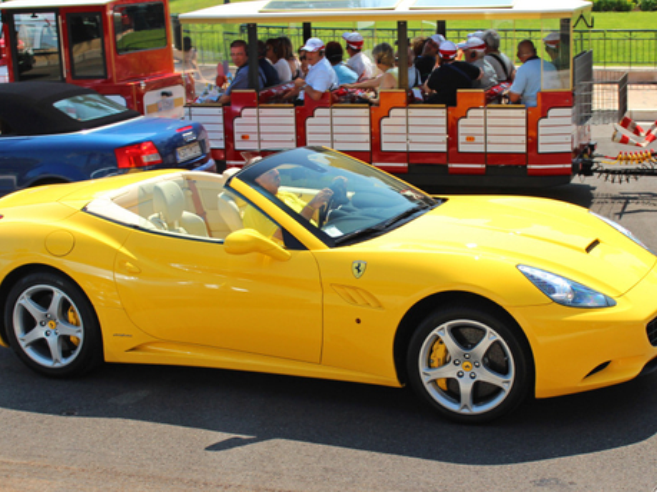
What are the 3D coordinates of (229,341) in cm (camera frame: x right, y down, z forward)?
(-57, 55, 542)

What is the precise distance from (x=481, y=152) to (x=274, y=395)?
537cm

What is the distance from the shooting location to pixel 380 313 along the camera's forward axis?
5.02 meters

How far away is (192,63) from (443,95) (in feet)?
11.5

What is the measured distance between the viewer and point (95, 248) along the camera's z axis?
568 cm

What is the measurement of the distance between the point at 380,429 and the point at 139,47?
8959 millimetres

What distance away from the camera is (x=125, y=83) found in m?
12.2

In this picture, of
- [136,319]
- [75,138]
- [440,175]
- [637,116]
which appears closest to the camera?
[136,319]

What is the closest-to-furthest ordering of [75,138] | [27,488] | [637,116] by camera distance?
[27,488] → [75,138] → [637,116]

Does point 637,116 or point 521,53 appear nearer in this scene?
point 521,53

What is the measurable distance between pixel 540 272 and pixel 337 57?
7.26 metres

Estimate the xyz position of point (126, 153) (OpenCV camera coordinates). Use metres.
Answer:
(-1.88, -0.86, 8.71)

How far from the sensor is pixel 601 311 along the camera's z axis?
476 centimetres

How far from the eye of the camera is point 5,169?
351 inches

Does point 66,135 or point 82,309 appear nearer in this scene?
point 82,309

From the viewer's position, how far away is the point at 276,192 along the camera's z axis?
219 inches

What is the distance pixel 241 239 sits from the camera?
16.9ft

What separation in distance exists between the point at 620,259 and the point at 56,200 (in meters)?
3.59

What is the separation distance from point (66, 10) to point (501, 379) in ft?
30.4

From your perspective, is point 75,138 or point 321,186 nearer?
point 321,186

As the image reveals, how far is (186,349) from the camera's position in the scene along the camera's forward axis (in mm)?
5550

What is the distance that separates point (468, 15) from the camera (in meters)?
9.94

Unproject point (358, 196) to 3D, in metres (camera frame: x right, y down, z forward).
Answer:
(0.19, -0.31, 5.81)
